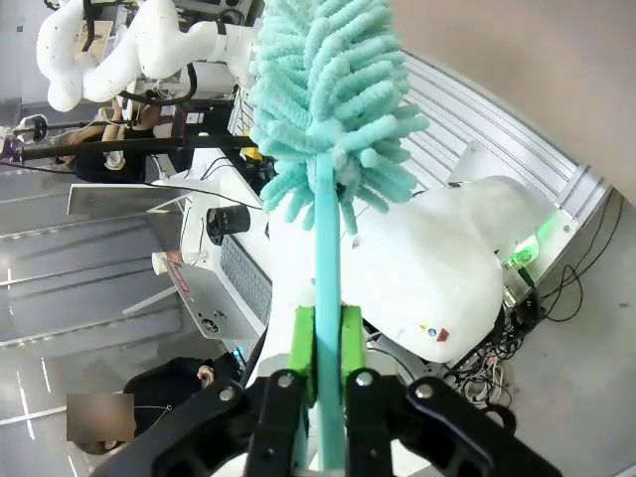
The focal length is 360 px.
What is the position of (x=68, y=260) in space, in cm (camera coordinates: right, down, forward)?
(-264.2, 16.6, 317.4)

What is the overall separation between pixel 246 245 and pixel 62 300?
9.662 ft

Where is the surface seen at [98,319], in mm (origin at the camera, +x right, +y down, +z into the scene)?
(-2020, 688, 2857)

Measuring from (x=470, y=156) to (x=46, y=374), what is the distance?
3.222 meters

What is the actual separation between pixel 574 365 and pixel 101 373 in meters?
3.213

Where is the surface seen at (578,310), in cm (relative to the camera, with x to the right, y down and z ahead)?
(95.2, 23.7, 104.4)

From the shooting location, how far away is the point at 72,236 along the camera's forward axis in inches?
132.39

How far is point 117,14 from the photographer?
7.554 feet

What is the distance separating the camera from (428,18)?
444mm

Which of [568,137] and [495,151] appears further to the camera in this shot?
[495,151]

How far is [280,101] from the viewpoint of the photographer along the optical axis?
15.8 centimetres

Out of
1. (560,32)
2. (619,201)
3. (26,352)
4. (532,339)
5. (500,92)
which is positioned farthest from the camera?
(26,352)

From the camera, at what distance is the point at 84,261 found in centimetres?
330.0

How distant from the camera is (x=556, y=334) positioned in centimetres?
112.0

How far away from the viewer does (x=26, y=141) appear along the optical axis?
5.754ft

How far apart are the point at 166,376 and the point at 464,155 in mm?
1533

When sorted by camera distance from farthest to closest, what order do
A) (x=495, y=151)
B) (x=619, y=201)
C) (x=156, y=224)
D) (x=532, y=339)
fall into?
1. (x=156, y=224)
2. (x=532, y=339)
3. (x=619, y=201)
4. (x=495, y=151)

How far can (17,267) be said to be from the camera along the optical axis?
108.90 inches

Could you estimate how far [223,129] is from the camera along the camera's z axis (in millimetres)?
2257

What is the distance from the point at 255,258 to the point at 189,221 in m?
0.425

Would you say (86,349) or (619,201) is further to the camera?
(86,349)

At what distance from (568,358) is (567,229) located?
96.5cm

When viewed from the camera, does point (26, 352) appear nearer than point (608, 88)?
No
